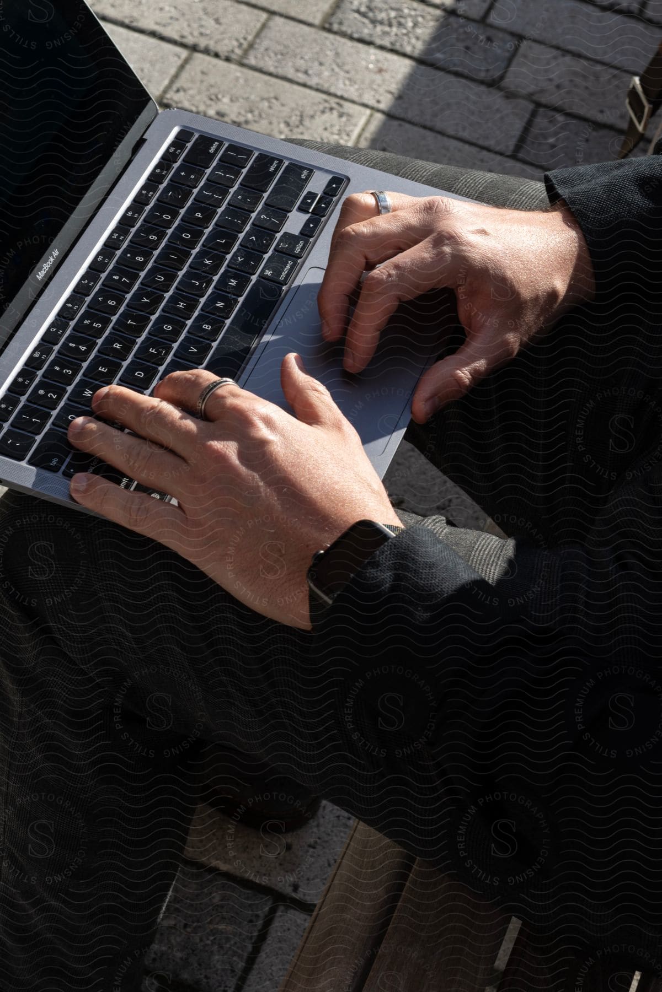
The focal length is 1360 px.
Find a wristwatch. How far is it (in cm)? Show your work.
Pixel: (343, 561)
Edges: (310, 607), (378, 524)
Size in pixels = sqrt((378 - 310)^2 + (607 - 524)^2) = 107 px
Real size: about 6.0 cm
Distance from the camera = focal length * real size / size in pixels = 1360 * 6.0 / 107 = 76.3 cm
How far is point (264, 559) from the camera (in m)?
0.767
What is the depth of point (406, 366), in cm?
84.2
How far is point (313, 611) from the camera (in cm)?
75.9
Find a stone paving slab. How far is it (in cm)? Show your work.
Pixel: (264, 102)
Edges: (177, 80), (361, 126)
Size in pixels = sqrt((361 - 177)^2 + (126 - 80)^2) = 190 px
Real size: about 20.1 cm
Distance from the camera = focal length * real size / size in pixels = 1360 * 20.1 / 190 = 143.9 cm
